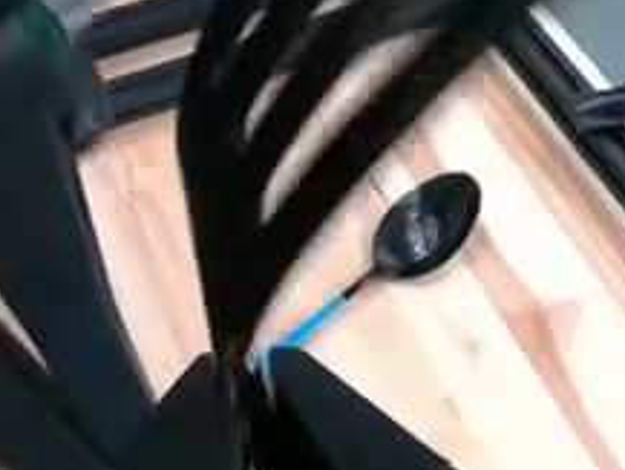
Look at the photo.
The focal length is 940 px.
Operator: Find the distance between the spot at pixel 603,269 and the camera. In centimeters, please. Digits only.
Robot: 51
Operator: i need the depth for the spot at pixel 609,356
In centimeters, please. Digits only.
Robot: 48
Operator: Which object has the greater depth, the spot at pixel 128,165 or the spot at pixel 292,402?
Robot: spot at pixel 128,165
Operator: How far off is the spot at pixel 188,431 from whoever took this picture in centimeters? Digits only.
Robot: 8
Operator: Please compare the spot at pixel 84,382 and the spot at pixel 586,145 and say which is nearer to the camera.
Robot: spot at pixel 84,382
Operator: How far does the spot at pixel 586,145 sit from the spot at pixel 292,402 in centimeters? Digits only.
Robot: 49
